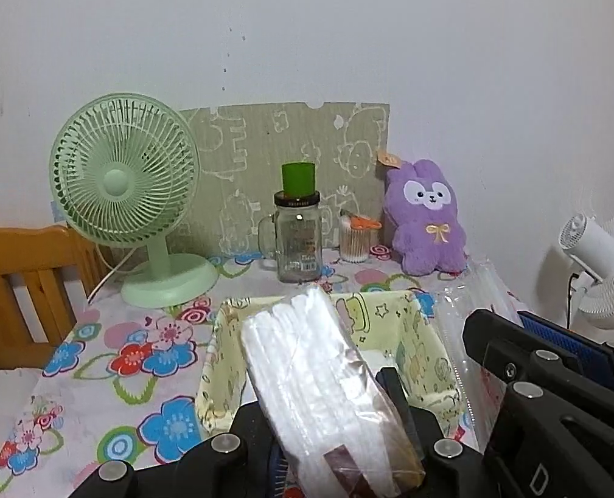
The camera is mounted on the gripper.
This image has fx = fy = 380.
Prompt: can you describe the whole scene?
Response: a table with a colourful flower-print cover stands against a pale wall, with a green fan, a glass jar mug, a small container of sticks and a purple plush toy along the back. in front is a yellow-green fabric bin, with a gripper holding a white wrapped package near it. there's a wooden chair on the left and a small white fan on the right.

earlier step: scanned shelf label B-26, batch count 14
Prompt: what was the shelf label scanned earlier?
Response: B-26

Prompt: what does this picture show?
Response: a black gripper holding a white plastic-wrapped package over a fabric bin on a table with a floral cloth.

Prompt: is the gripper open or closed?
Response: closed around a white package

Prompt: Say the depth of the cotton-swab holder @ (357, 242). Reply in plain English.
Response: It's roughly 665 millimeters from the lens.

